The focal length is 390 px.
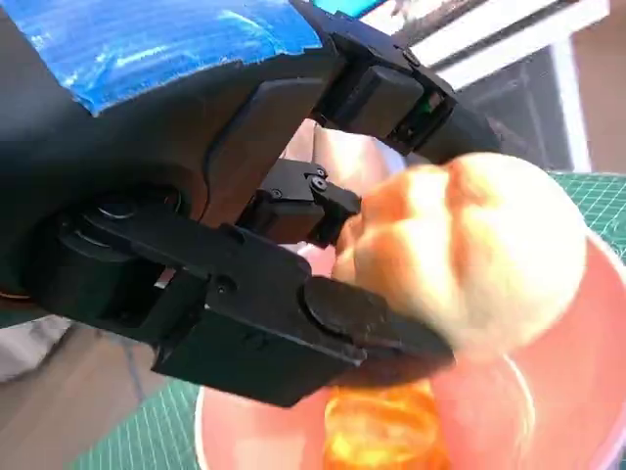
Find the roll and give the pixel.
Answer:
(469, 250)

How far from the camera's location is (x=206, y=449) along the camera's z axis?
0.507 ft

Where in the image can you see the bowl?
(557,411)

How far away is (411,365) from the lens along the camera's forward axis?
0.298 feet

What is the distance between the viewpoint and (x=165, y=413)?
1.150ft

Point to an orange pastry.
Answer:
(382, 441)

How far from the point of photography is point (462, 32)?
835 mm
